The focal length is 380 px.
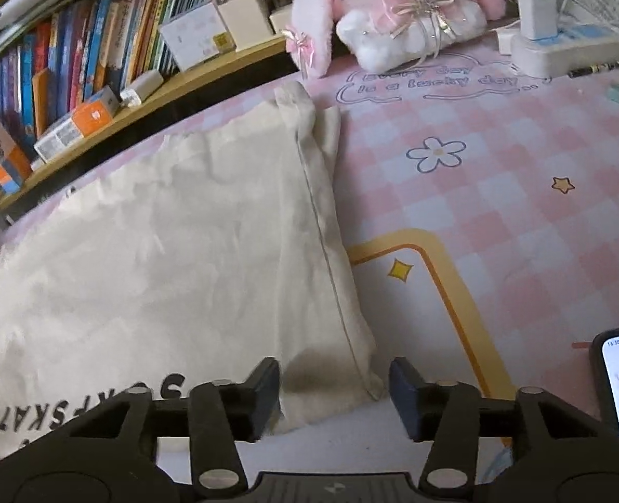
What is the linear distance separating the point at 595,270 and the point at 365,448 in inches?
6.07

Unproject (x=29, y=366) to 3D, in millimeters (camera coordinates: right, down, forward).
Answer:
(-262, 101, 281)

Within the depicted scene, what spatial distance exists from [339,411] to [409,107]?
26.1cm

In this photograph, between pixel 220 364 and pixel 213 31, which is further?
pixel 213 31

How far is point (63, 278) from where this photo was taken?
33.8cm

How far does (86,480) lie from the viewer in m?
0.049

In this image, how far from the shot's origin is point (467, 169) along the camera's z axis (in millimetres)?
248

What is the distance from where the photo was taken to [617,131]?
0.730 ft

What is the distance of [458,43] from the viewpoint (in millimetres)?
374

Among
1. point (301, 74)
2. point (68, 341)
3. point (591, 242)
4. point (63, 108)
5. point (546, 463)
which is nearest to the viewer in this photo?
point (546, 463)

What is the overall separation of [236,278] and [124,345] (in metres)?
0.097

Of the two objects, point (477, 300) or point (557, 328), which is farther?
point (477, 300)

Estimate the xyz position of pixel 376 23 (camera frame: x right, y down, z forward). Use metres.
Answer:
(0.062, -0.224, 0.329)

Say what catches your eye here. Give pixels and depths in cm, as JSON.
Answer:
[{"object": "white power strip", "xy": [569, 47], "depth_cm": 26.6}, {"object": "wooden bookshelf", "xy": [101, 130], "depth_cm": 48.4}]

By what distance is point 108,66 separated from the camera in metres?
0.489

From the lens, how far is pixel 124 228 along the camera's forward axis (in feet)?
1.115

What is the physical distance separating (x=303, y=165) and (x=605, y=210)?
7.98 inches

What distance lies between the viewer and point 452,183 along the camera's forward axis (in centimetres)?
24.4
